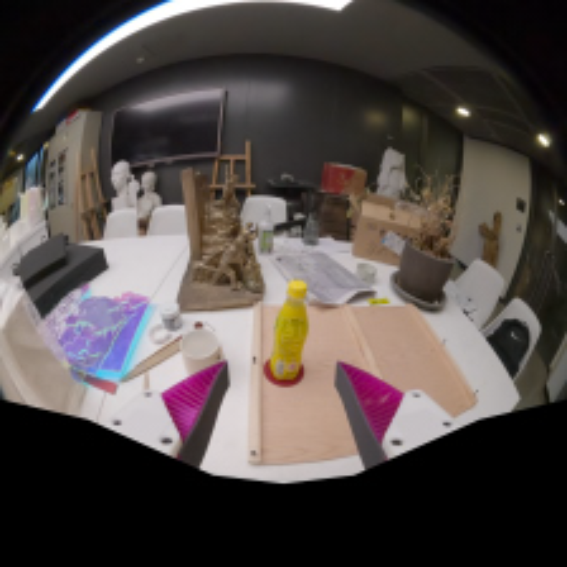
**Question:** Compute the depth of the spot at (429, 348) in camera coordinates. In feet, please. Reply in plain English.
**Answer:** About 1.8 feet.

**Question:** How far back from the lens is the spot at (153, 229), in feet? Reply in plain English.
**Answer:** That's 4.8 feet.

**Question:** Farther one, the spot at (342, 115) or the spot at (375, 289)? Reply in plain English.
**Answer:** The spot at (342, 115) lies farther out.

**Question:** So how far away from us is the spot at (363, 135) in this picture, in feet? Reply in plain English.
**Answer:** It's about 7.2 feet away.

**Question:** I'd like to know the distance between the spot at (322, 148) and the spot at (363, 135). In feet, please. Reply in plain English.
**Answer:** 2.0 feet or so.

**Question:** Depth to the spot at (322, 148), please. In feet, please. Reply in plain English.
**Answer:** Looks like 7.4 feet.

